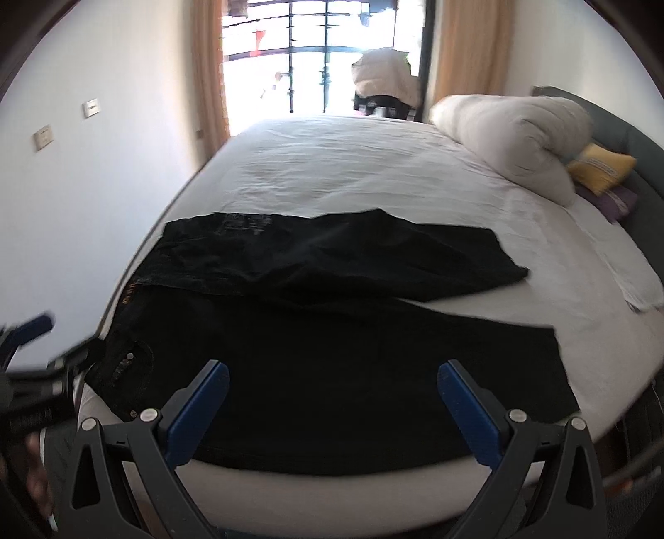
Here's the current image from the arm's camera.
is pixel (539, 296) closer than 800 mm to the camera yes
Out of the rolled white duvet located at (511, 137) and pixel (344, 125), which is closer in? the rolled white duvet located at (511, 137)
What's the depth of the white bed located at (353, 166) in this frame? 681 mm
